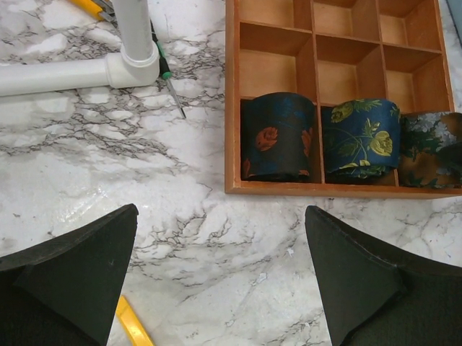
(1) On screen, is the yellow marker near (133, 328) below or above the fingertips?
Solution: below
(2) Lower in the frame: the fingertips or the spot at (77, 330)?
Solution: the spot at (77, 330)
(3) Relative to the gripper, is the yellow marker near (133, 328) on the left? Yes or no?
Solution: yes
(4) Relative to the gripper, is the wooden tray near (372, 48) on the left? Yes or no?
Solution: no
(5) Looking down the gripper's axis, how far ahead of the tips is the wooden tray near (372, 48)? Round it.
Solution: 24 cm
